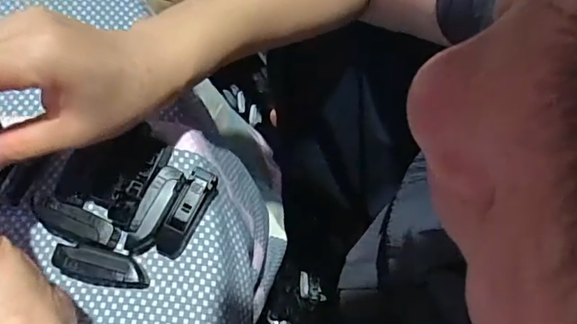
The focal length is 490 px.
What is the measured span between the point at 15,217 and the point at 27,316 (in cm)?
11.9

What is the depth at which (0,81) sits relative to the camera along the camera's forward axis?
0.691 feet

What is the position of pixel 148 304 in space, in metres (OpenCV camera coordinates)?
(-0.084, 0.085, 0.294)

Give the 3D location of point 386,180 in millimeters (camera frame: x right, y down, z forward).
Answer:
(101, 19, 505)

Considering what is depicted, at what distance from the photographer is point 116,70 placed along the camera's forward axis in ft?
0.792

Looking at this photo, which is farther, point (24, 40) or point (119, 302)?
point (119, 302)

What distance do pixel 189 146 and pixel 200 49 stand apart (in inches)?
2.77

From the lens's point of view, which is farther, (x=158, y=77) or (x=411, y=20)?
(x=411, y=20)

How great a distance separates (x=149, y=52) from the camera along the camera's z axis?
10.34 inches

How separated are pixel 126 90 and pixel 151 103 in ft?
0.058

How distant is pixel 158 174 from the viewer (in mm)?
301

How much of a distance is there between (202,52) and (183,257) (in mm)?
124

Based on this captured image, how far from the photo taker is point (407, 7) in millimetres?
341

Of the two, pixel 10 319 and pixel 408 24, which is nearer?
pixel 10 319

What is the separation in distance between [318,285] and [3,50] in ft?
2.726

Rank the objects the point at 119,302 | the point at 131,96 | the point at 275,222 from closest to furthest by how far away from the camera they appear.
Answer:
the point at 131,96 → the point at 119,302 → the point at 275,222

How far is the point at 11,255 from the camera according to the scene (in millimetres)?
216

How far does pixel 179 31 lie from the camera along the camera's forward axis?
0.924 feet

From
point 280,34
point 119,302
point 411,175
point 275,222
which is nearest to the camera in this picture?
point 119,302

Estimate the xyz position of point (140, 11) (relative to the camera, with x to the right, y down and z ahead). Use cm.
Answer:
(-10.7, -10.9, 35.6)

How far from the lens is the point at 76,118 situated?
9.54 inches

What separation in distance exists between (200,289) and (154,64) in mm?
134

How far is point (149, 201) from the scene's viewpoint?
0.970ft
